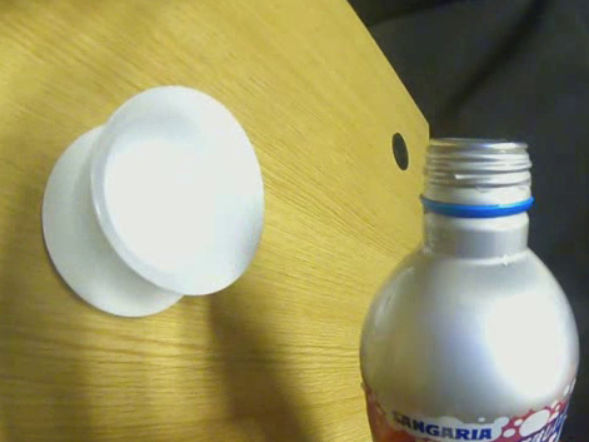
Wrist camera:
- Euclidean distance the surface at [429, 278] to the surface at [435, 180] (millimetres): 26
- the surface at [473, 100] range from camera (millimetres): 535
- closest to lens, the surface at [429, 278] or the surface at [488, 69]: surface at [429, 278]
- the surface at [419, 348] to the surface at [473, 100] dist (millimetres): 551
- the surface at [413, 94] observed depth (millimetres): 606
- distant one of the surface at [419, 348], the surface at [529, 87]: surface at [529, 87]
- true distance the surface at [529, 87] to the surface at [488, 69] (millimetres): 73
